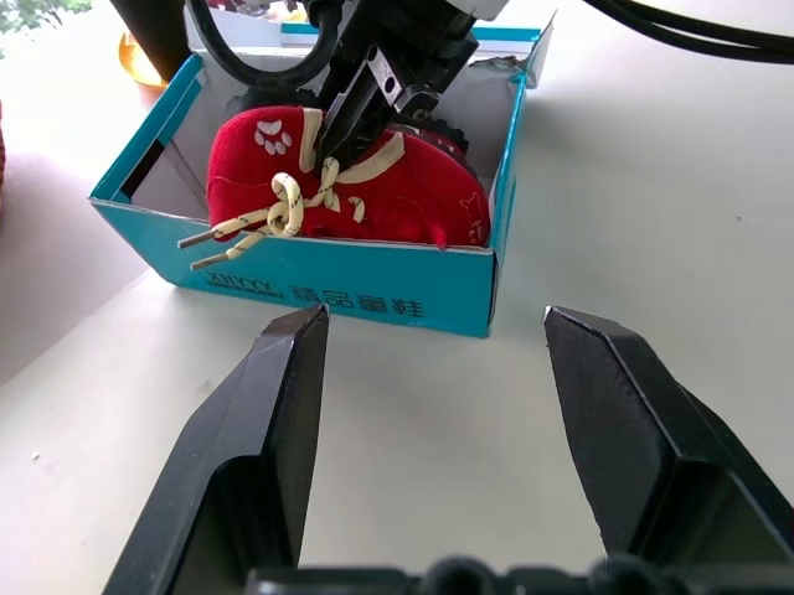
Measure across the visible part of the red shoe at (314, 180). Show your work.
True size: about 12.4 cm
Endpoints: (207, 189), (468, 169)
Size in the image = sqrt((468 - 207)^2 + (189 - 169)^2) = 262 px
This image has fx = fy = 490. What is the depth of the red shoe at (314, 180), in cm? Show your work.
Depth = focal length * true size / size in the image = 490 * 12.4 / 262 = 23.2 cm
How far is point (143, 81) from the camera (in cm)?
43.4
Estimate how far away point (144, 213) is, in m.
0.243
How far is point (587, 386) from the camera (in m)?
0.082
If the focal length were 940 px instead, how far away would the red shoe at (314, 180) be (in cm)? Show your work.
Depth = focal length * true size / size in the image = 940 * 12.4 / 262 = 44.5 cm
